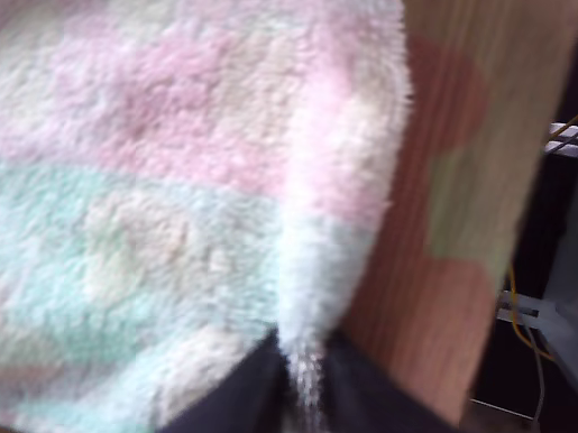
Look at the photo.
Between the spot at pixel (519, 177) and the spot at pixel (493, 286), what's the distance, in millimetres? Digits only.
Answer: 27
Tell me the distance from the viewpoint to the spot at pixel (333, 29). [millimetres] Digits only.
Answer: 124
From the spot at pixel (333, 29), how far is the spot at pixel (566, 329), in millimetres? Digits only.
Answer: 628
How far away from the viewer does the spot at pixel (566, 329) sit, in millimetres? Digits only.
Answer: 625
